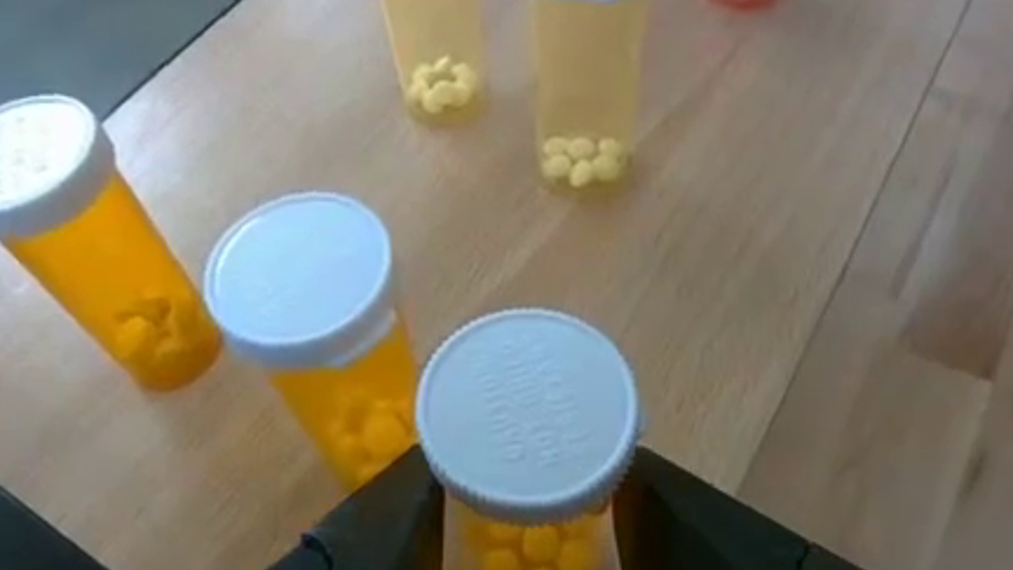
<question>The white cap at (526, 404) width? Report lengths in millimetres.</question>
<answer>25 mm</answer>
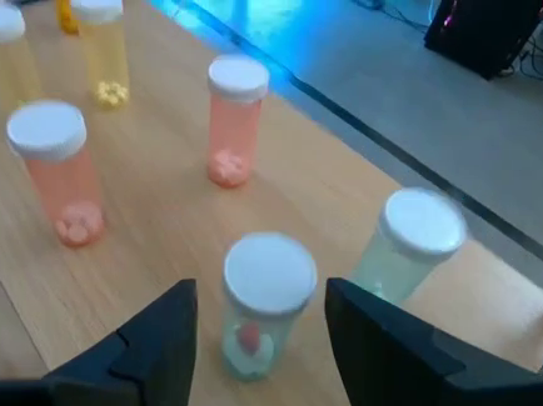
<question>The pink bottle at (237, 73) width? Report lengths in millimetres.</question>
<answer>23 mm</answer>
